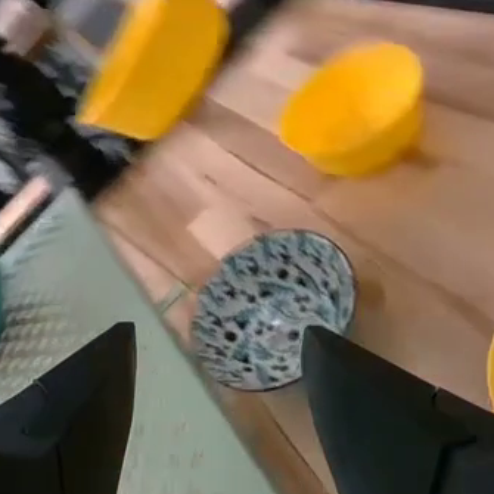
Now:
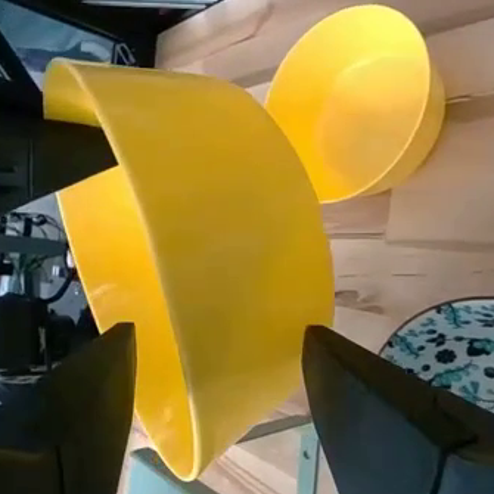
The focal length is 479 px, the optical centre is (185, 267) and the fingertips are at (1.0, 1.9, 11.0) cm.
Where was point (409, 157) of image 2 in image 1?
[364, 154]
